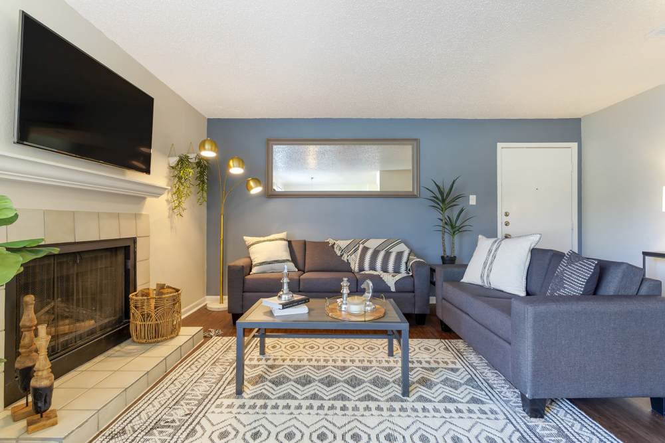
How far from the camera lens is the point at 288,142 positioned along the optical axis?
13.3 ft

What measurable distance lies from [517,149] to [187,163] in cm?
382

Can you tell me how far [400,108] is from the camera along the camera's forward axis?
371 centimetres

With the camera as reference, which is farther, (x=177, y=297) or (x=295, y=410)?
(x=177, y=297)

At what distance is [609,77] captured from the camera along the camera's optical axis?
2936mm

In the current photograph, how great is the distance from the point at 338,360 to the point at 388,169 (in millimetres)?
2489

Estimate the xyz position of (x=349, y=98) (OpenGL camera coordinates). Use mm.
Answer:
(178, 1292, -3426)

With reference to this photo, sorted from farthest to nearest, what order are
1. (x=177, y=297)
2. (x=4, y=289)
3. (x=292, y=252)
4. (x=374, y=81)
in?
1. (x=292, y=252)
2. (x=374, y=81)
3. (x=177, y=297)
4. (x=4, y=289)

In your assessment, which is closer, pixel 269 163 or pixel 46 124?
pixel 46 124

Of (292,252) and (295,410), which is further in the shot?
(292,252)

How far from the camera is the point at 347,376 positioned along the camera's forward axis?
207cm

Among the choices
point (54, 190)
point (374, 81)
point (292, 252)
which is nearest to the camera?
point (54, 190)

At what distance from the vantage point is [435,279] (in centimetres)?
316

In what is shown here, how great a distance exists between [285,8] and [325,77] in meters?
0.95

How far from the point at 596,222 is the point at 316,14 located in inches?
155

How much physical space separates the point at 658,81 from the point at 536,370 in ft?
10.6

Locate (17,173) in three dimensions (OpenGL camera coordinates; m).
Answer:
(-1.51, 0.23, -1.56)

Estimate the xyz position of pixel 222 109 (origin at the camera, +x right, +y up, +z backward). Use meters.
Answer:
(-1.27, 1.29, -3.76)

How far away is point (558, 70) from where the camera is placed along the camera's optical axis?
109 inches

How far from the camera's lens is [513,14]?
2055 millimetres

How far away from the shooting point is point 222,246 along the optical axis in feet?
12.7

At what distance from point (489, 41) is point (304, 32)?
1.33m

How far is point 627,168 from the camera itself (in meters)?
3.50
